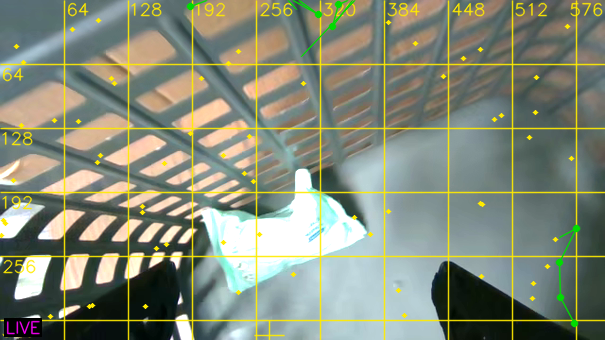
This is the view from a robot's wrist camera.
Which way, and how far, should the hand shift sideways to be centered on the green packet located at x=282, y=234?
Best guess: 1.8 cm left.

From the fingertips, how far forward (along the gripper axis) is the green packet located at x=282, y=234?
I'd say 12.6 cm.

